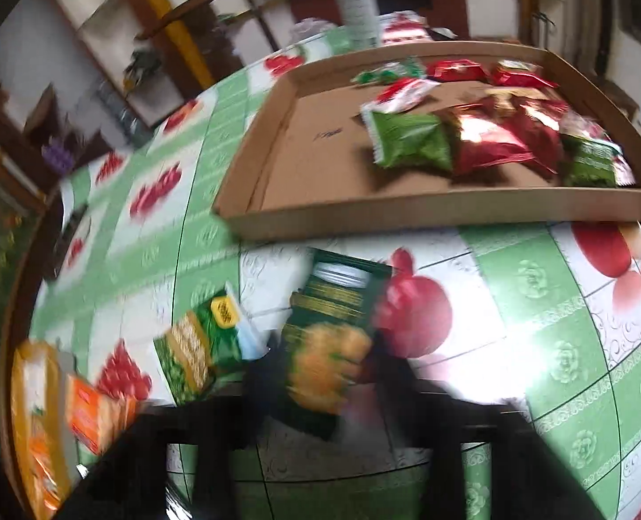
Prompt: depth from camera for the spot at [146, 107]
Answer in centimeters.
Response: The spot at [146, 107] appears at a camera distance of 103.8 centimeters.

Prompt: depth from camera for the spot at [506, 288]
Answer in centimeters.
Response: The spot at [506, 288] appears at a camera distance of 11.5 centimeters.

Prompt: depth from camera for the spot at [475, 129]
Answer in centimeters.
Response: The spot at [475, 129] appears at a camera distance of 12.2 centimeters.

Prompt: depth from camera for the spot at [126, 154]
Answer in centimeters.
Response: The spot at [126, 154] appears at a camera distance of 40.6 centimeters.

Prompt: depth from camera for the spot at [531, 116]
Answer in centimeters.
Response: The spot at [531, 116] appears at a camera distance of 11.5 centimeters.

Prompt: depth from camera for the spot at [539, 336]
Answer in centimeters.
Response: The spot at [539, 336] appears at a camera distance of 9.8 centimeters.

